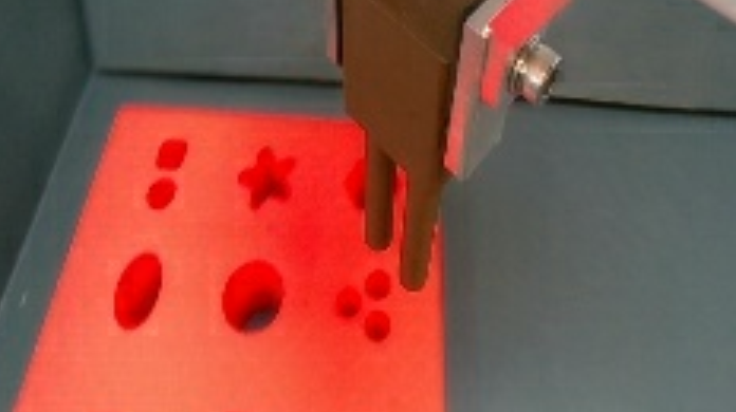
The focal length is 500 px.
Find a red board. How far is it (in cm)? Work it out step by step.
Location: (223, 337)
Edge pixels: (36, 348), (442, 348)
Apparent size = 442 - 36 = 406 px
Real size ~ 22.8 cm
Depth = focal length * real size / apparent size = 500 * 22.8 / 406 = 28.1 cm
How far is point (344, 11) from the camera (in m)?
0.135
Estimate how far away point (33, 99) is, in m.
0.375
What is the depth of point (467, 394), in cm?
32.2
